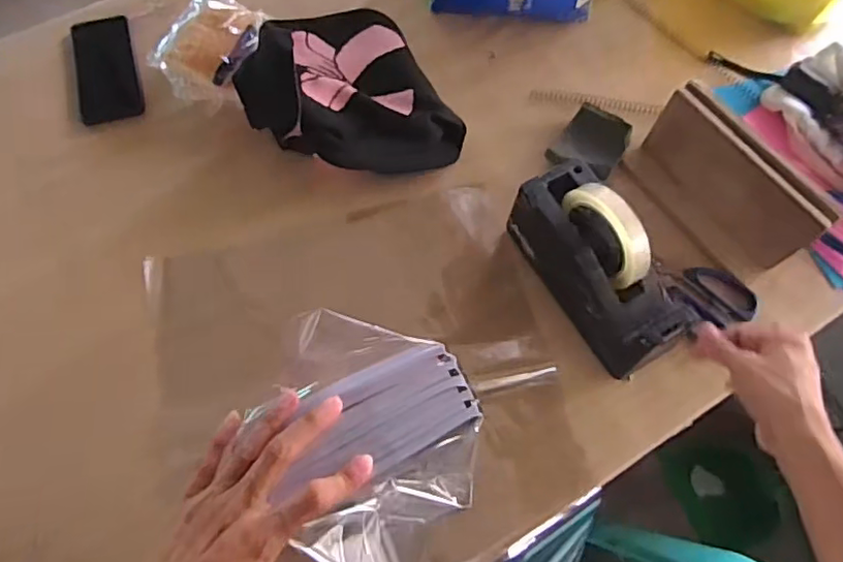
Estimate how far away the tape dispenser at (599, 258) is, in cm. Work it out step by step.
Endpoints: (535, 177), (655, 357)
Actual size ≈ 21.1 cm
Size in pixels = sqrt((655 - 535)^2 + (357 - 177)^2) = 216 px
Focal length ≈ 610 px
Distance from the camera = focal length * actual size / size in pixels = 610 * 21.1 / 216 = 59.6 cm
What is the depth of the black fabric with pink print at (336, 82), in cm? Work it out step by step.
Endpoints: (247, 120), (462, 120)
Actual size ≈ 24.7 cm
Size in pixels = 462 - 247 = 215 px
Distance from the camera = focal length * actual size / size in pixels = 610 * 24.7 / 215 = 70.1 cm
